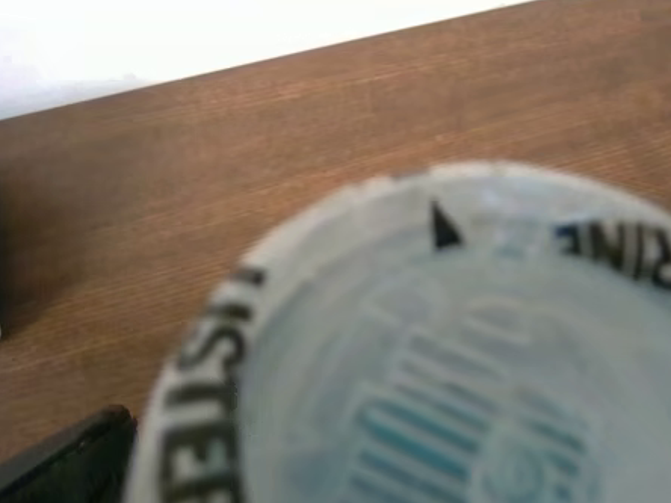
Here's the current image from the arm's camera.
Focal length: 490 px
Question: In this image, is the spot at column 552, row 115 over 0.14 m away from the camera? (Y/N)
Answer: Y

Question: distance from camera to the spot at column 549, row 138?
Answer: Roughly 24.2 cm

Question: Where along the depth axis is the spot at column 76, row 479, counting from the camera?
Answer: Roughly 7.9 cm

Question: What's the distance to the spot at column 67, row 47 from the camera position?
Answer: Roughly 25.7 cm

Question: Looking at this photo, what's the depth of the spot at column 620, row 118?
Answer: Roughly 24.4 cm

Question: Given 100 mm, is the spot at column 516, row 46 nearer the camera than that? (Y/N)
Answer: N

